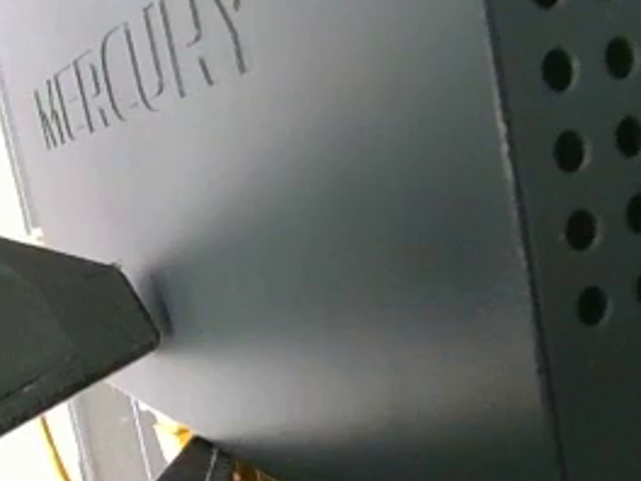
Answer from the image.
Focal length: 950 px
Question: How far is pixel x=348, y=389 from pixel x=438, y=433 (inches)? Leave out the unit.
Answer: 0.6

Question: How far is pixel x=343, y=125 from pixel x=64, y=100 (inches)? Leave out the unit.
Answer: 3.6

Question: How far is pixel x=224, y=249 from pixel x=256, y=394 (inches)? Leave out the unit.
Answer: 0.7

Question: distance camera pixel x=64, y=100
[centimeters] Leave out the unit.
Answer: 15.4

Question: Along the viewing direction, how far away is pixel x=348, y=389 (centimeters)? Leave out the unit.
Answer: 8.4

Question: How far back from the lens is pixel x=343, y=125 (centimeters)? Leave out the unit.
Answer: 7.4

